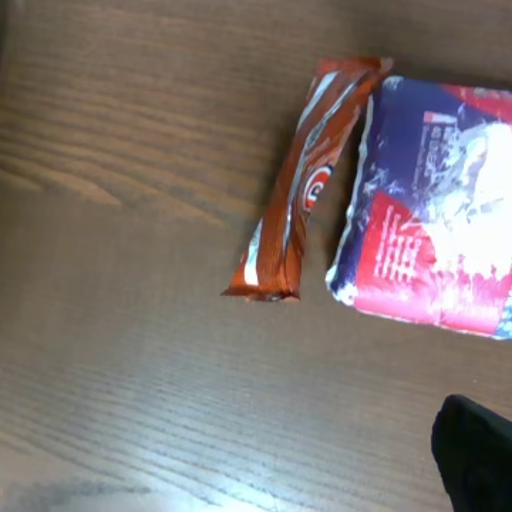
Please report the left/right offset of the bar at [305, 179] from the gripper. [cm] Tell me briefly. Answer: 6 cm right, more or less.
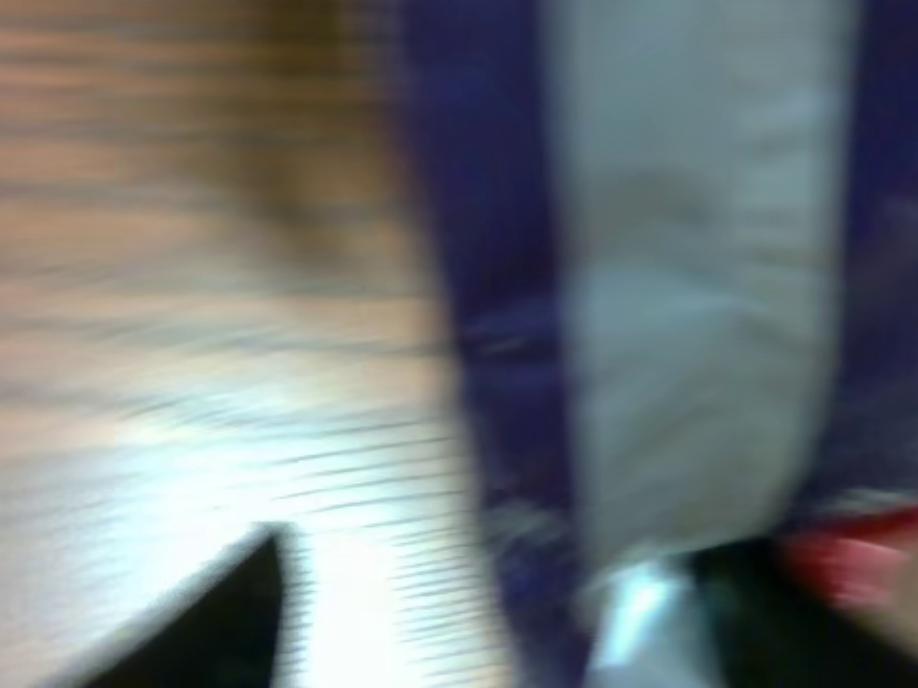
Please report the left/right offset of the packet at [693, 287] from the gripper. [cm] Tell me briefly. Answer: 6 cm right, more or less.
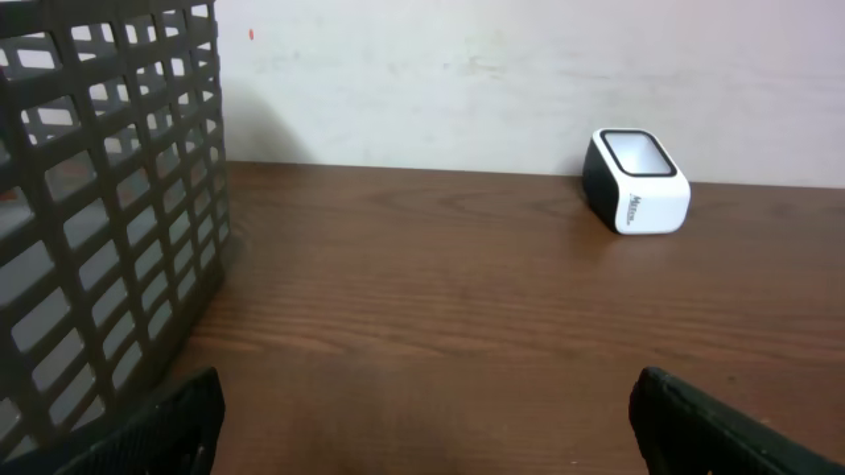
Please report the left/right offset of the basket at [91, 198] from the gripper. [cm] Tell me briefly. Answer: 15 cm left, more or less.
